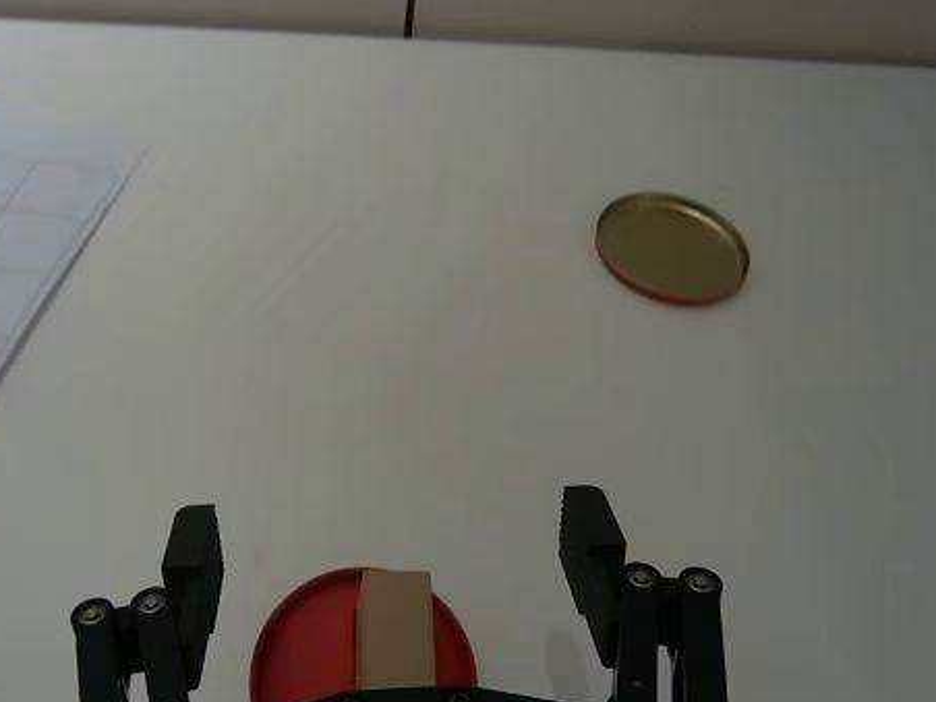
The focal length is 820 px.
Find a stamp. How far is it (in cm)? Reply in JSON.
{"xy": [396, 624], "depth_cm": 23.3}
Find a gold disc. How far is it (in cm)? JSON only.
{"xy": [674, 247], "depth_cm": 35.9}
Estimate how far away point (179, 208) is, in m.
0.36
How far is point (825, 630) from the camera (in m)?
0.26
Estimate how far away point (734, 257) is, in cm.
35.6
